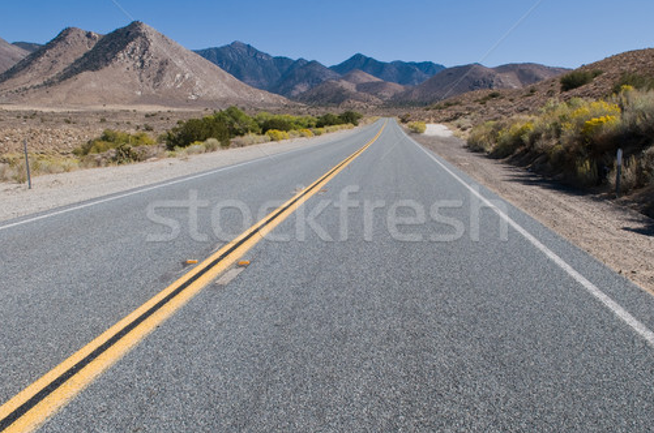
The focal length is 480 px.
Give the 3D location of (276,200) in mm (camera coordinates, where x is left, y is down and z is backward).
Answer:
(1046, -336, -9919)

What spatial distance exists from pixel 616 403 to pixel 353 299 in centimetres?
224

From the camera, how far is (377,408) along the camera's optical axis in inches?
110

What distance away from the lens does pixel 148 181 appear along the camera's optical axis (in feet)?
44.6

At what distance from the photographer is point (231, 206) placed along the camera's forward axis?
361 inches

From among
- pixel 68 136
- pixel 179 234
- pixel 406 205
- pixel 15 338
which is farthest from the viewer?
pixel 68 136

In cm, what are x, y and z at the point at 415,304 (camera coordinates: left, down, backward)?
(-80, 80, -439)

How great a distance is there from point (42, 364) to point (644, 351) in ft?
13.8

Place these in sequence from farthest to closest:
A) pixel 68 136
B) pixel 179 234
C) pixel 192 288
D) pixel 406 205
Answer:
1. pixel 68 136
2. pixel 406 205
3. pixel 179 234
4. pixel 192 288

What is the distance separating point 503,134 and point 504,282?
2118 cm

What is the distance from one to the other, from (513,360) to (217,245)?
13.4 ft

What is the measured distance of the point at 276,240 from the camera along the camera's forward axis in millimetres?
6625

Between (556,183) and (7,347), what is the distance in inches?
541

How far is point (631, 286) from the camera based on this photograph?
16.2 ft

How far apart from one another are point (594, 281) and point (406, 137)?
36888mm

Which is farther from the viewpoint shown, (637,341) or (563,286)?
(563,286)

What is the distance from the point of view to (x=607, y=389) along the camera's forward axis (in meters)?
3.01

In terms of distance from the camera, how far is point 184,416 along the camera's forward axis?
270 centimetres

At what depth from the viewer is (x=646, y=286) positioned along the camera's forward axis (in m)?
4.99

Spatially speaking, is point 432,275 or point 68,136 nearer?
point 432,275

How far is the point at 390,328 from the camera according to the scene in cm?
388

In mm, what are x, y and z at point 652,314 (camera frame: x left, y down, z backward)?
(-2817, 854, -4198)

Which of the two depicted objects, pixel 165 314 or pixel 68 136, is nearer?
pixel 165 314
